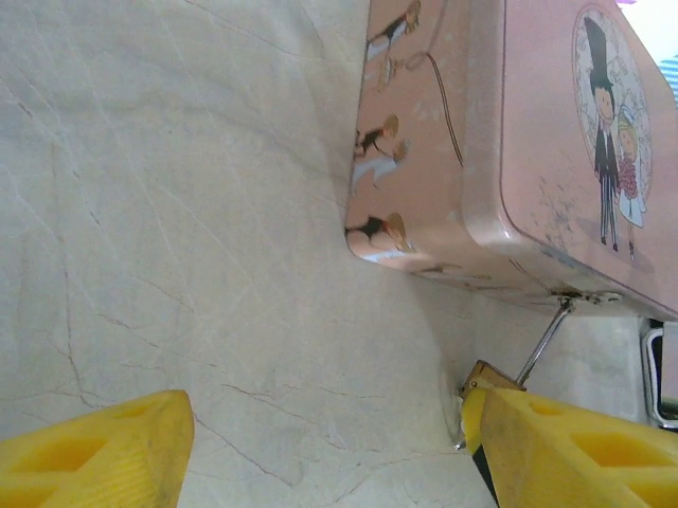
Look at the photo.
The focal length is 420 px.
### What distance separates the surface at <265, 79> from the camera? Reply in plain English.
Looks like 7.5in.

### What's the camera depth reading for the surface at <28, 423>? Reply in plain English.
Approximately 4.9in.

### what is distance between the surface at <232, 473> and the surface at <474, 121>
Reply in plain English.
Estimated: 6.5in.

### The surface at <251, 64> or the surface at <232, 473>: which one is farther away from the camera? Reply in plain English.
The surface at <251, 64> is more distant.

### Where along the depth axis is the surface at <214, 92>, counting from the camera? Reply in plain English.
Roughly 6.9in.

### What's the camera depth reading for the surface at <474, 121>? Reply in plain English.
It's roughly 6.2in from the lens.

